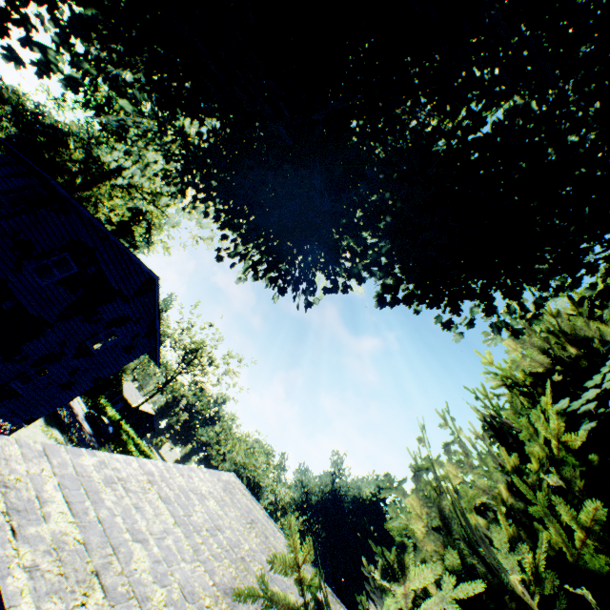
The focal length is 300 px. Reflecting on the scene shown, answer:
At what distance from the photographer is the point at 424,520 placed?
564cm

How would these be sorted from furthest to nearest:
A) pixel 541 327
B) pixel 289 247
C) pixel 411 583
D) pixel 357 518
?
pixel 357 518 > pixel 541 327 > pixel 289 247 > pixel 411 583

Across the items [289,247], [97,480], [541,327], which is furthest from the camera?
[541,327]

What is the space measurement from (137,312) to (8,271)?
6171mm

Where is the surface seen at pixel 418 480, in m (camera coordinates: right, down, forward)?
(2.27, 3.51, 6.09)

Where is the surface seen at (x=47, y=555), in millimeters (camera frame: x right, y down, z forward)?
(-2439, 2366, 2885)

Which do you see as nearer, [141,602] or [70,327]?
[141,602]

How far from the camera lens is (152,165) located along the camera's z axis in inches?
485

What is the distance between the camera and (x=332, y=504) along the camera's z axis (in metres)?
64.7

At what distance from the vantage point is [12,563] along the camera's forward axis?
8.55ft

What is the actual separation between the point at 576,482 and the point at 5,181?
23.5 m

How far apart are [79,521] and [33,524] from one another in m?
0.54

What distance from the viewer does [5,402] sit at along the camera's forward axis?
1509 centimetres

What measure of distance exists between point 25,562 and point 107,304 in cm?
1634

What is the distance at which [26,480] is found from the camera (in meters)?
3.41

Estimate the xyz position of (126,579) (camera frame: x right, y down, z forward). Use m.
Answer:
(-1.93, 2.97, 3.29)

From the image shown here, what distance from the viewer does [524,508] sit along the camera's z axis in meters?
5.55

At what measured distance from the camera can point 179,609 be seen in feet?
11.4

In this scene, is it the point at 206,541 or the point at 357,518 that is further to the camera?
the point at 357,518

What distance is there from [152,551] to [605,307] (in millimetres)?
10705

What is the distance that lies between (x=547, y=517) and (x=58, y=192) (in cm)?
1805

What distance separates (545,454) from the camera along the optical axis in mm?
5375

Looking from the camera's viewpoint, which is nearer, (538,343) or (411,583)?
(411,583)
